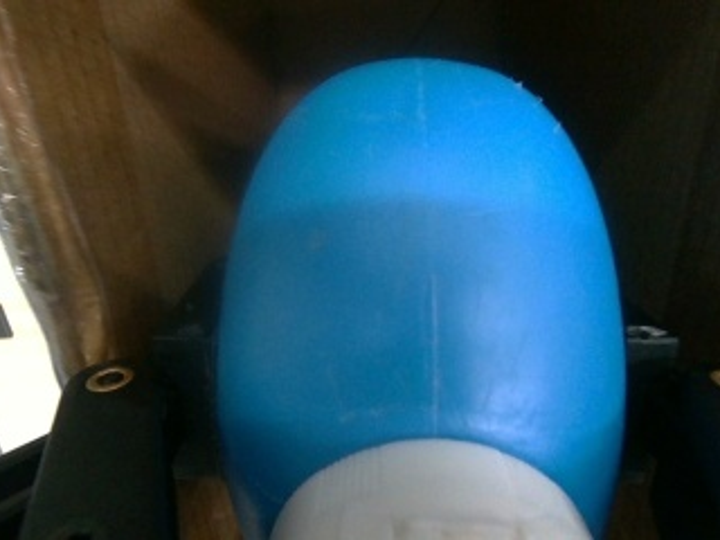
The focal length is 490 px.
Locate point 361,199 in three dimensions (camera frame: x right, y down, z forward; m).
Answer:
(0.000, -0.010, 0.067)

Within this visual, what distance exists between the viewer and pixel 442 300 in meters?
0.063

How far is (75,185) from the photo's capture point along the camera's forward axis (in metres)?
0.064

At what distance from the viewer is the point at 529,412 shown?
62 mm

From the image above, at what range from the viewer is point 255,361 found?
67mm

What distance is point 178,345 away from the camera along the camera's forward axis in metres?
0.073

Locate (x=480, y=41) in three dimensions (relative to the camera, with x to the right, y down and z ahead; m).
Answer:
(0.048, -0.092, 0.198)

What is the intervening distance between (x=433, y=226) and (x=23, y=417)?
1.091 ft

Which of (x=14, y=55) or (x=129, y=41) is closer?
(x=14, y=55)

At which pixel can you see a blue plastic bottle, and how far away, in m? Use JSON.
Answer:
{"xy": [417, 295], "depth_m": 0.064}

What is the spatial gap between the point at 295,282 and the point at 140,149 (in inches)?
1.56

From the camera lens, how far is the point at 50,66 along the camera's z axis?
0.194 ft

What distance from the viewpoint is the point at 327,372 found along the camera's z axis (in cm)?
6.3

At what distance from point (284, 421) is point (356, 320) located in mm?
16

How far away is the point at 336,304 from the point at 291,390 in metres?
0.013

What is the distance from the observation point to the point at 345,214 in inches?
2.64
